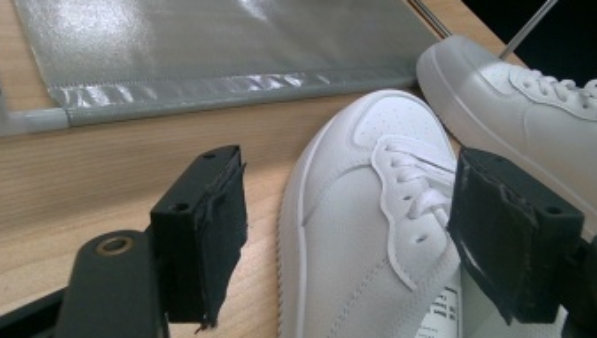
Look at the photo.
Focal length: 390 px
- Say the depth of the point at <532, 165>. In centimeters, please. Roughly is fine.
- Approximately 31 centimeters.
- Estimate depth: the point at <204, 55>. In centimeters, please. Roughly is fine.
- Approximately 30 centimeters.
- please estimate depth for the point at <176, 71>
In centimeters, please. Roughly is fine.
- Approximately 27 centimeters.
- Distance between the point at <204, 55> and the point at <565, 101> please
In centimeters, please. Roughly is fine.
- Approximately 29 centimeters.
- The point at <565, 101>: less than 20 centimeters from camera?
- Nope.
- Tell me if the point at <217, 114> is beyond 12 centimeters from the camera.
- Yep.
